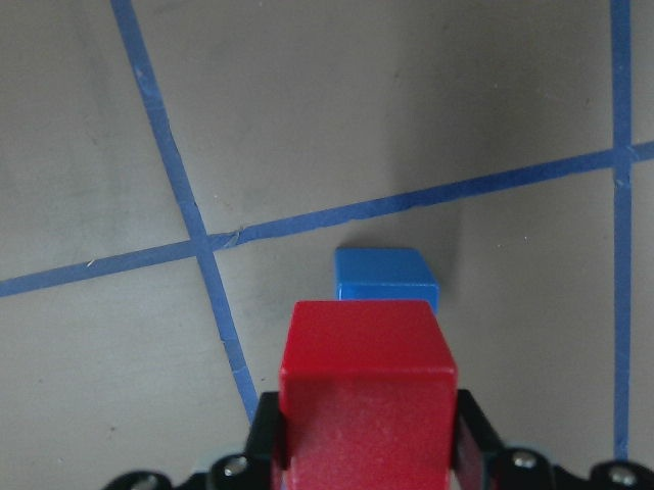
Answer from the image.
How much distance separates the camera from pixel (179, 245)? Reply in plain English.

The distance from the camera to pixel (179, 245) comes out to 26.9 cm.

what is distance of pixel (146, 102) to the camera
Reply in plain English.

The distance from the camera to pixel (146, 102) is 24.3 cm.

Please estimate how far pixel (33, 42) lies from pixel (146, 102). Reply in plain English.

Pixel (33, 42) and pixel (146, 102) are 6.0 cm apart.

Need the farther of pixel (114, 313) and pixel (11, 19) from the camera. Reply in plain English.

For pixel (114, 313) versus pixel (11, 19), the deeper object is pixel (114, 313).

